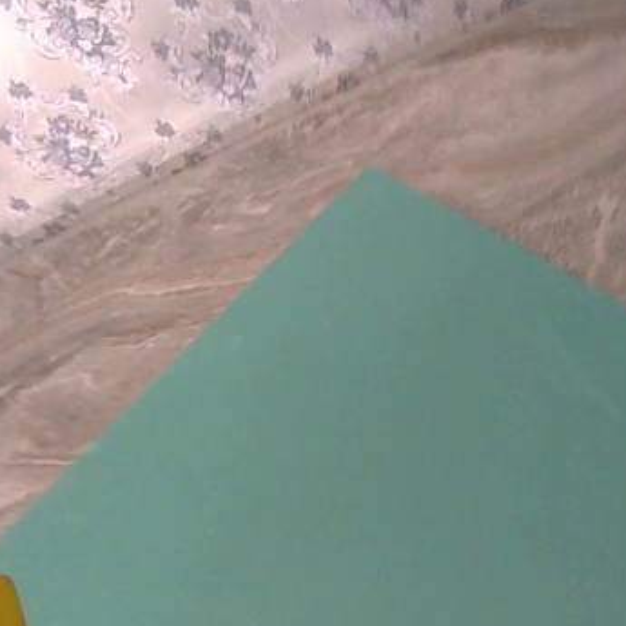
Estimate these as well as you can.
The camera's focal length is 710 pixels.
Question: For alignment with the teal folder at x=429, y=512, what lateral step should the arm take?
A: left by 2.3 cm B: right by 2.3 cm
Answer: B: right by 2.3 cm

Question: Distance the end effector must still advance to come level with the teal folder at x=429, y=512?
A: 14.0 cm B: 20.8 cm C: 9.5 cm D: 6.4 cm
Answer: A: 14.0 cm

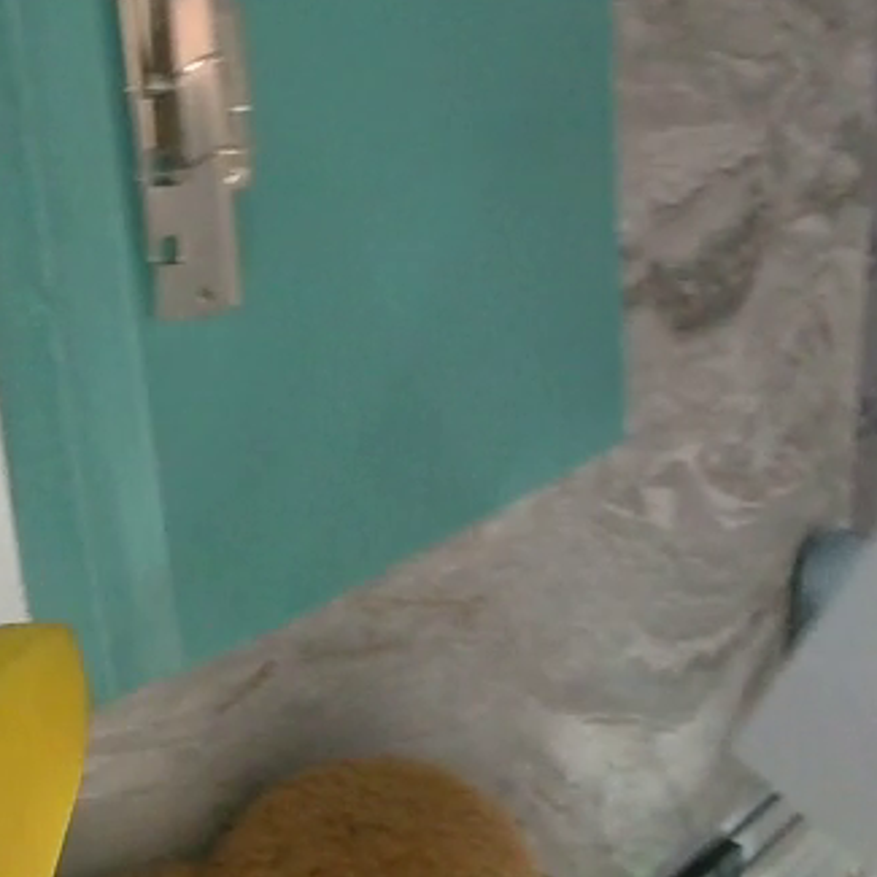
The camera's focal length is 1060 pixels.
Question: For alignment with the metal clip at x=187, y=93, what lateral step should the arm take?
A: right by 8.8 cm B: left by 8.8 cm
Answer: B: left by 8.8 cm

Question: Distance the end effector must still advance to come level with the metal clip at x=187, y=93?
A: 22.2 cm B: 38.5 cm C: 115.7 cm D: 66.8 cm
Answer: A: 22.2 cm

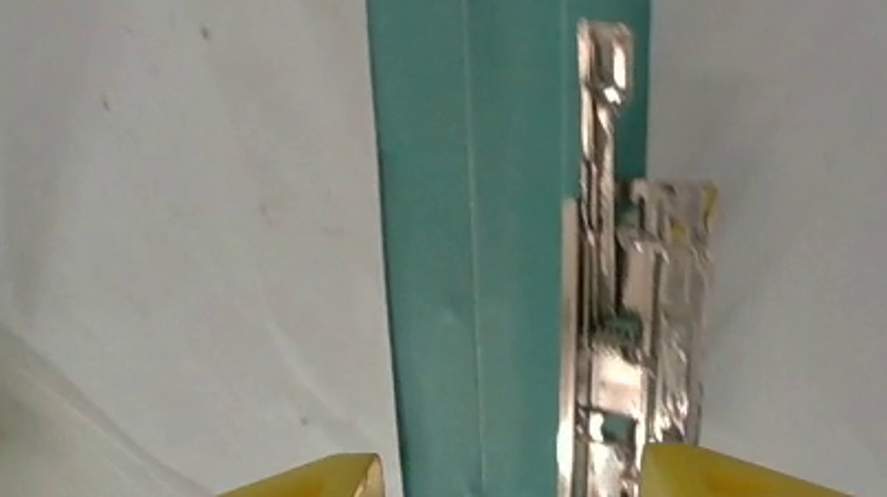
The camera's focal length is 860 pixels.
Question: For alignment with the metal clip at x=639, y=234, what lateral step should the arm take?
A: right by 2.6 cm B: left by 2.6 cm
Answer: A: right by 2.6 cm

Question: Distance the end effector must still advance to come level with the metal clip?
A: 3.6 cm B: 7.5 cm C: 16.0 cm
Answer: B: 7.5 cm

